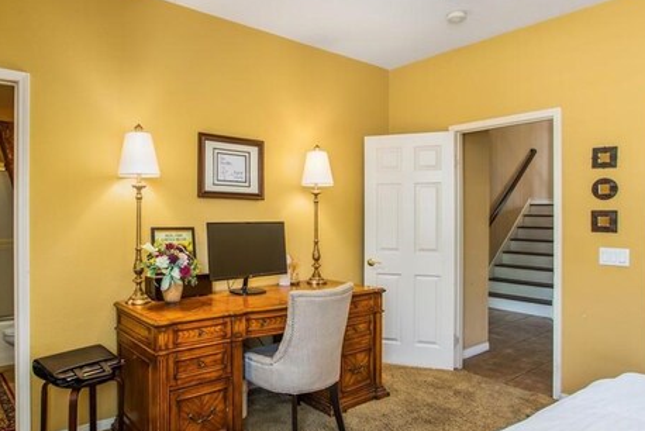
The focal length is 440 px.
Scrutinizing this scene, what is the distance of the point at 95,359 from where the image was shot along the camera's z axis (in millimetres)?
2226

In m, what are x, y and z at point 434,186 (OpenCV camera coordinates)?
(0.94, -0.25, 3.88)

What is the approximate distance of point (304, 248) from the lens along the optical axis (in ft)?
12.1

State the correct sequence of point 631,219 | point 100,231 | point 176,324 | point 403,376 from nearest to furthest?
point 176,324, point 100,231, point 631,219, point 403,376

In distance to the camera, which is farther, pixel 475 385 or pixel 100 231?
pixel 475 385

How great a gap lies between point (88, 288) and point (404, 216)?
8.57ft

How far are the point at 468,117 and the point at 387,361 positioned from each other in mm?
2229

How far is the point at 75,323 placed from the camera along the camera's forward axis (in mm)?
2478

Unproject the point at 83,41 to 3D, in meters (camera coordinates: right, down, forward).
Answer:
(-1.45, -1.06, 2.54)

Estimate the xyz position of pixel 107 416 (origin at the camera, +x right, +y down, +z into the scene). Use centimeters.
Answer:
(-135, 126, 259)

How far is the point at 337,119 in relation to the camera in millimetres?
3971

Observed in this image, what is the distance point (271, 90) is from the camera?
347 cm

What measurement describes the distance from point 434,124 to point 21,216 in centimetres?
334

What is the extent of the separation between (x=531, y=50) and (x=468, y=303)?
2.27 metres

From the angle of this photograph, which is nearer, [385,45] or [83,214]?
[83,214]

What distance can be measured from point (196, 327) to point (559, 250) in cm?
264

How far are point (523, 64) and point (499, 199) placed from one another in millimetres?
3727

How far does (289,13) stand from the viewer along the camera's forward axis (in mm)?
3163

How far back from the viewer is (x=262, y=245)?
3.03m

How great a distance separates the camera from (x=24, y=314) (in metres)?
2.30

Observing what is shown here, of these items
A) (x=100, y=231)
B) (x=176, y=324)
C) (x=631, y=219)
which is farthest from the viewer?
(x=631, y=219)

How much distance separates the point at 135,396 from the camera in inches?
91.4

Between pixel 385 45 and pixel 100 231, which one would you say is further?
pixel 385 45
